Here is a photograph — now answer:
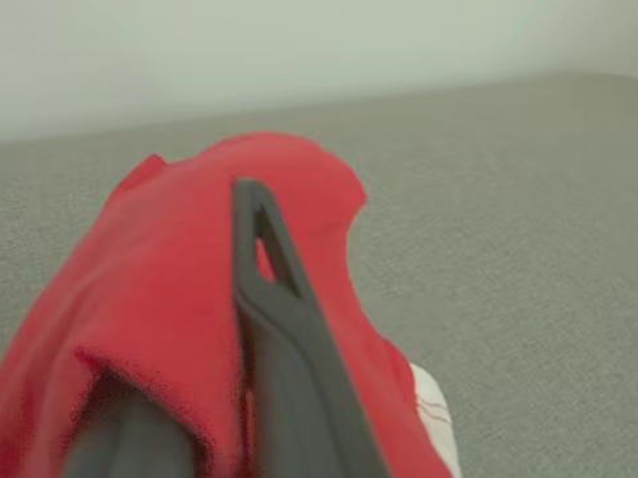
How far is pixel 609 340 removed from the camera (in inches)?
14.87

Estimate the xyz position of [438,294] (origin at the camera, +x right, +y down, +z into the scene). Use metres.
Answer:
(0.062, 0.028, 0.361)

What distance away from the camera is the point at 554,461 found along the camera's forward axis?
311 millimetres

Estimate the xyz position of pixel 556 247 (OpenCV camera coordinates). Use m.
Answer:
(0.140, 0.004, 0.420)

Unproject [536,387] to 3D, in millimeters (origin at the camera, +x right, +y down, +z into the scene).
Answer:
(102, 69, 337)

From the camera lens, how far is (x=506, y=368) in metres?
0.339

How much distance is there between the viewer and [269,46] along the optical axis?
49.9 cm

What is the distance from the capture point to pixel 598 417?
0.339m

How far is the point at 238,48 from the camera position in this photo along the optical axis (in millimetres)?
487

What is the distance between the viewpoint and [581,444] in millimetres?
324

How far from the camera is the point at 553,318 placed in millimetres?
375

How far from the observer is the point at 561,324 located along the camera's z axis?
0.373m
